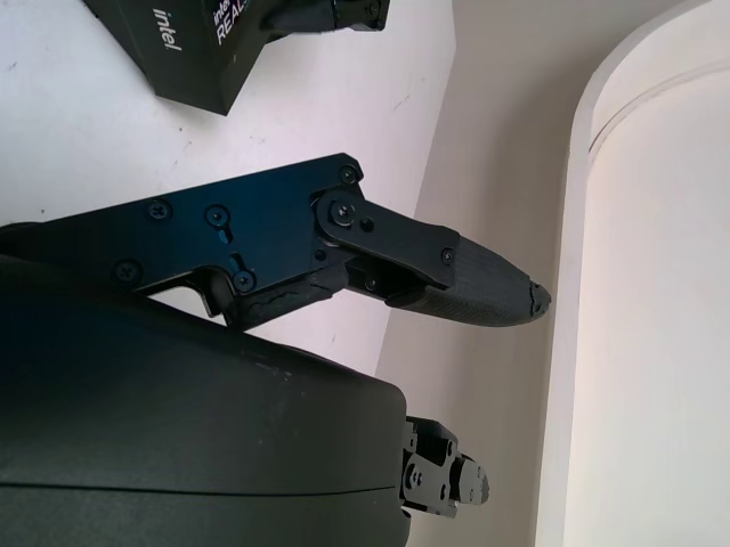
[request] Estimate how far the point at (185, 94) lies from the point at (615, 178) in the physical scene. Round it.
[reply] ~0.89 m
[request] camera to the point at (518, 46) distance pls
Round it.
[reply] ~1.05 m
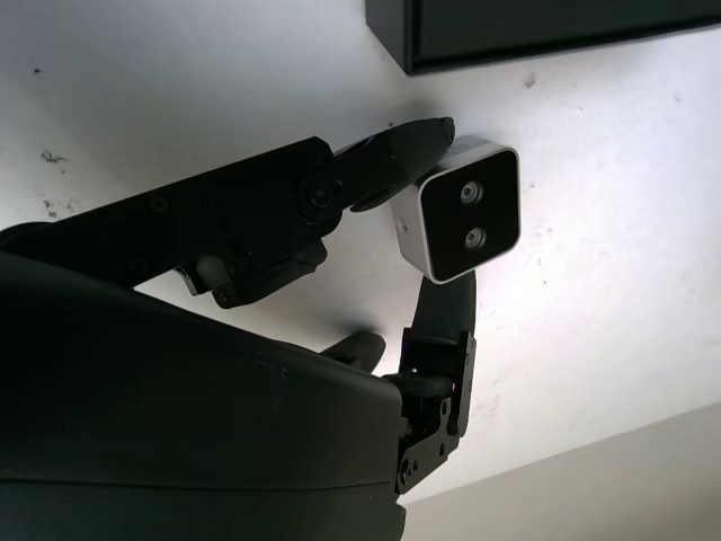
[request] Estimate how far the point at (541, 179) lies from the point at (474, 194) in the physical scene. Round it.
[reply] ~0.07 m
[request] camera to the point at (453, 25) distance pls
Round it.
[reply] ~0.09 m
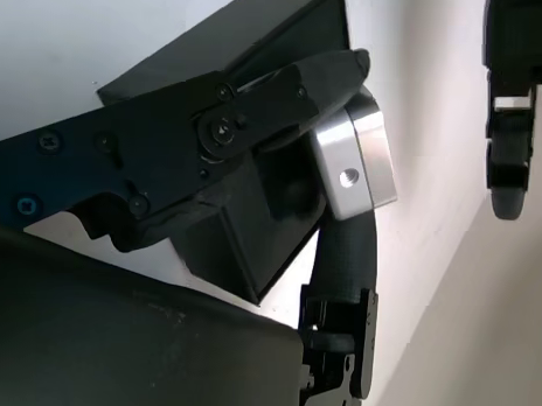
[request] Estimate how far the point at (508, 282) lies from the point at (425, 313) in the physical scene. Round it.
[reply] ~0.36 m
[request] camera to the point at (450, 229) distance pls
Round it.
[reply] ~0.60 m
